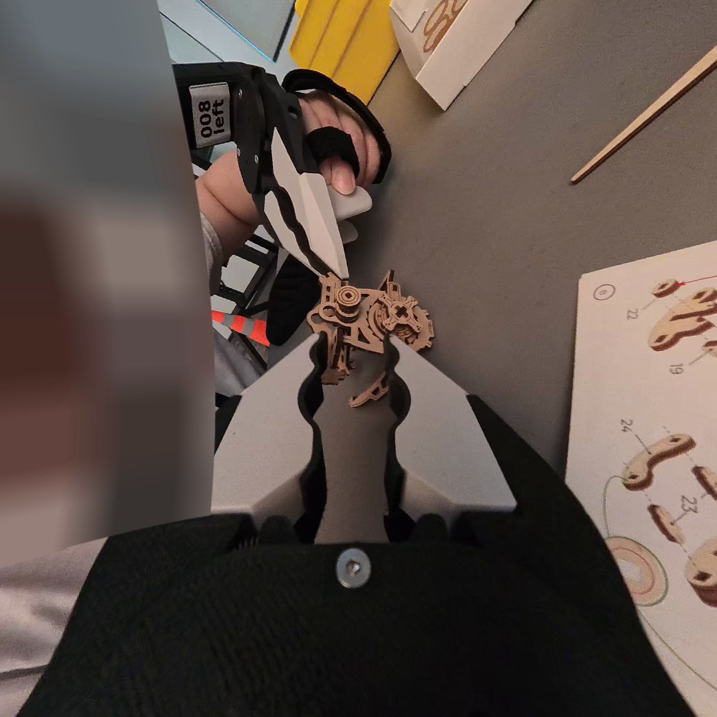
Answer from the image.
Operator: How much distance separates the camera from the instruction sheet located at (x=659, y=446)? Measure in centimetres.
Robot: 8.6 centimetres.
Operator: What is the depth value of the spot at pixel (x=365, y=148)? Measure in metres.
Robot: 0.232 metres.
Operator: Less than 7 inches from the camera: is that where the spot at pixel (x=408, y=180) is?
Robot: No.
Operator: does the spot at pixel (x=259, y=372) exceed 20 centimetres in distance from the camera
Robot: Yes.
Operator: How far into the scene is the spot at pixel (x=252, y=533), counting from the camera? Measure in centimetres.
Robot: 6.5 centimetres.
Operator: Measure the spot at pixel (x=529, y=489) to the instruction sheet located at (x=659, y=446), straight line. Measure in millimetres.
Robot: 52 millimetres.
